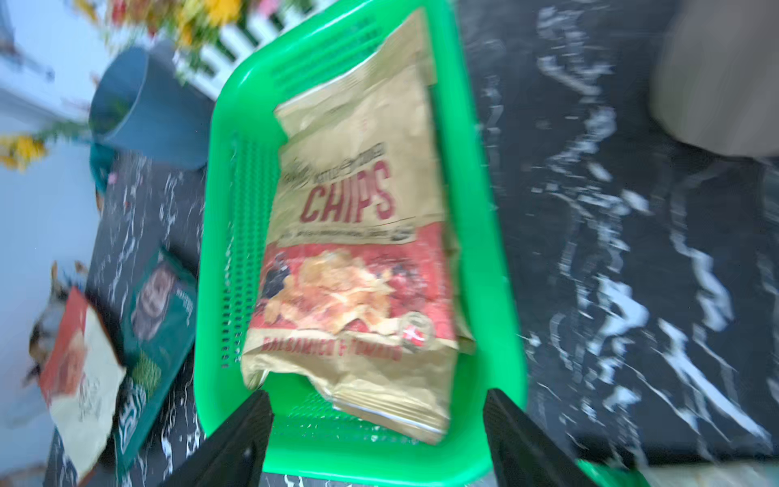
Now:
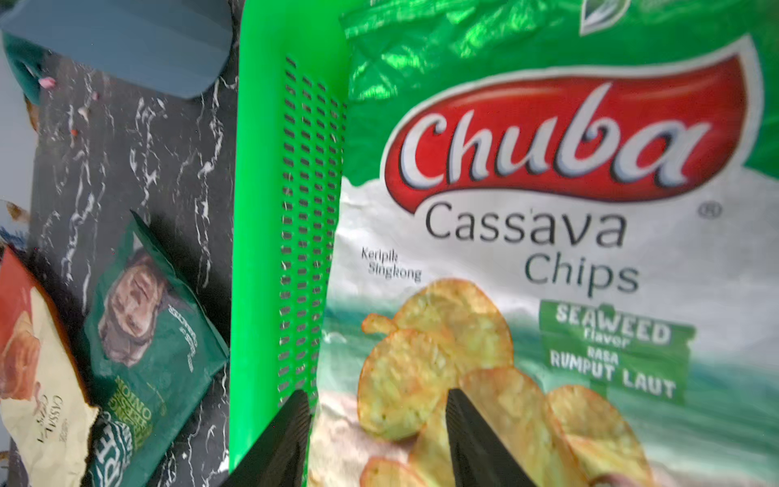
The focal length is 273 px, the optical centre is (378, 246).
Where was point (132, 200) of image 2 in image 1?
[158, 237]
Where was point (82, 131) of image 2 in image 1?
[131, 202]
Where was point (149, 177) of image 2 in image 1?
[170, 220]
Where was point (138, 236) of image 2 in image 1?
[161, 254]
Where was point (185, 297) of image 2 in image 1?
[188, 282]
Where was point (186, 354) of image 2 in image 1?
[185, 318]
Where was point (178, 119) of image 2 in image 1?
[190, 183]
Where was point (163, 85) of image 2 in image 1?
[181, 161]
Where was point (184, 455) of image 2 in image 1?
[181, 402]
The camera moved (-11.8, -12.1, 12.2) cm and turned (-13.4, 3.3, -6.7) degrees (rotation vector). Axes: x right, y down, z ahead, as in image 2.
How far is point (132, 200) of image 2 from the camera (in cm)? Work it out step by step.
Match in image 1: (158, 237)
Lens distortion: small
Corrected for the turn = (158, 237) rotated by (13.4, -3.3, 6.7) degrees = (126, 139)
Shift in y = 139 - 200 = -61 px
Pixels from centre = 139 - 246 = -107 px
Depth = (focal length * move down - pixels from centre * move ahead) / shift = (273 * (-12.1) - (-107) * 12.2) / (-61) = (-3303.3 - (-1305.4)) / (-61) = -1997.9 / (-61) = 32.8 cm
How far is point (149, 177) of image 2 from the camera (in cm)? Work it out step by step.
Match in image 1: (170, 220)
Lens distortion: small
Corrected for the turn = (170, 220) rotated by (13.4, -3.3, 6.7) degrees = (138, 121)
Shift in y = 121 - 177 = -56 px
Pixels from centre = 121 - 246 = -125 px
Depth = (focal length * move down - pixels from centre * move ahead) / shift = (273 * (-12.1) - (-125) * 12.2) / (-56) = (-3303.3 - (-1525)) / (-56) = -1778.3 / (-56) = 31.8 cm
